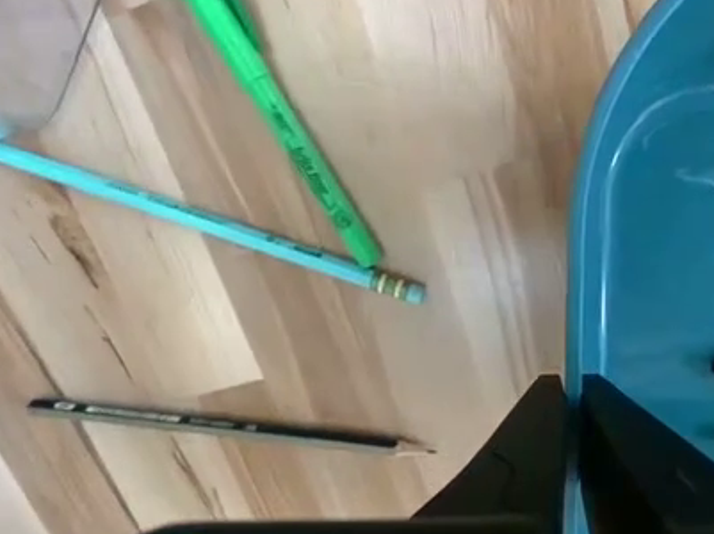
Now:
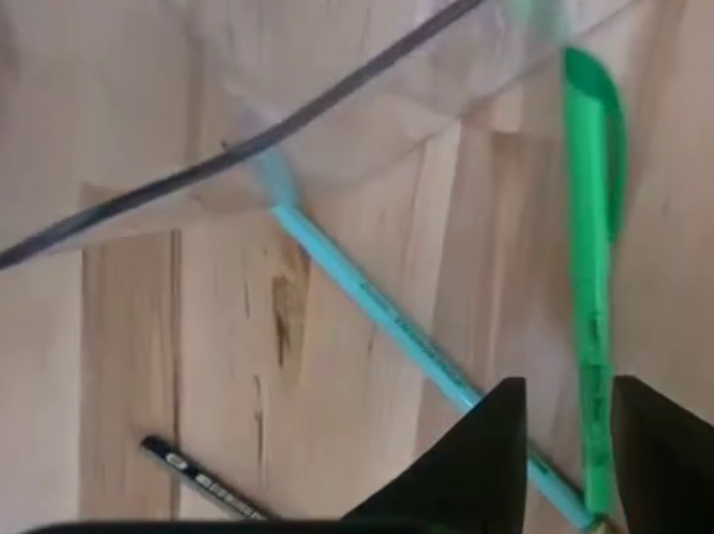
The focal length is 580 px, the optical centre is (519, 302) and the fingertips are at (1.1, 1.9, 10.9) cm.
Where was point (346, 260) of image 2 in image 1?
[86, 172]
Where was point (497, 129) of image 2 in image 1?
[131, 6]
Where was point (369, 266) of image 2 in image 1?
[106, 167]
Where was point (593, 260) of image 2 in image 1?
[243, 63]
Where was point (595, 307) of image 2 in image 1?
[271, 101]
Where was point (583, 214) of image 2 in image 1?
[214, 30]
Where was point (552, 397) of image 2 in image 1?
[298, 199]
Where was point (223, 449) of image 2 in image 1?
[93, 376]
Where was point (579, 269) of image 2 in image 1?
[242, 78]
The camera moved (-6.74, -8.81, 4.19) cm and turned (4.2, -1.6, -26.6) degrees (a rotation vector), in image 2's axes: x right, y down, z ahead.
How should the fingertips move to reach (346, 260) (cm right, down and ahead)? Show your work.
Same point in image 1: (86, 172)
Lens distortion: small
With the camera's turn undone = (86, 172) rotated by (-4.2, 1.6, 26.6) degrees = (210, 49)
Parallax in y = 49 - 260 = -211 px
Pixels from centre = 49 - 302 = -253 px
Depth = (focal length · move down - pixels from centre · move ahead) / parallax = (580 · (-8.81) - (-253) · 4.19) / (-211) = (-5109.8 - (-1060.07)) / (-211) = -4049.73 / (-211) = 19.2 cm
Right of the camera = (x - centre x) · depth / focal length = (346 - 519) · 19.2 / 580 = -5.7 cm
Down from the camera = (y - centre y) · depth / focal length = (260 - 302) · 19.2 / 580 = -1.4 cm
Offset = (right, down, depth) - fingertips = (-5.7, -1.4, 19.2) - (1.1, 1.9, 10.9) = (-6.8, -3.3, 8.3) cm
Between the fingers? no
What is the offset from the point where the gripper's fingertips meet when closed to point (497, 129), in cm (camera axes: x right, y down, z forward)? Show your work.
Same point in image 1: (131, 6)
Lens distortion: small
With the camera's turn undone = (131, 6) rotated by (-4.2, 1.6, 26.6) degrees = (322, -69)
Parallax in y = -69 - 129 = -198 px
Pixels from centre = -69 - 302 = -371 px
Depth = (focal length · move down - pixels from centre · move ahead) / parallax = (580 · (-8.81) - (-371) · 4.19) / (-198) = (-5109.8 - (-1554.49)) / (-198) = -3555.31 / (-198) = 18.0 cm
Right of the camera = (x - centre x) · depth / focal length = (497 - 519) · 18.0 / 580 = -0.7 cm
Down from the camera = (y - centre y) · depth / focal length = (129 - 302) · 18.0 / 580 = -5.4 cm
Offset = (right, down, depth) - fingertips = (-0.7, -5.4, 18.0) - (1.1, 1.9, 10.9) = (-1.8, -7.3, 7.1) cm
Between the fingers? no
